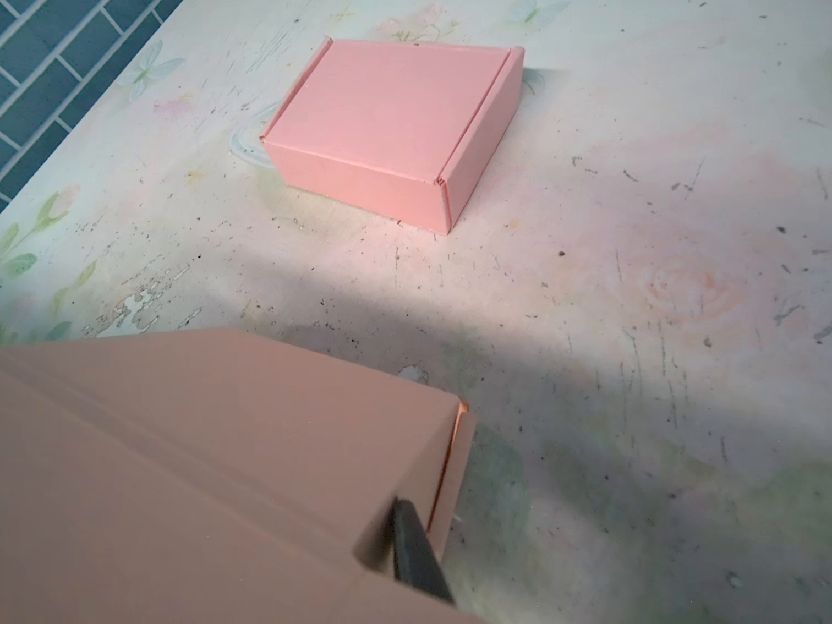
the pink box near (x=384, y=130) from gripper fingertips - 0.211 m
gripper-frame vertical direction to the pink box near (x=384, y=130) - up
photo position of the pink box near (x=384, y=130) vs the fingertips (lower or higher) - higher
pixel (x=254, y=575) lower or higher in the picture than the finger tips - lower
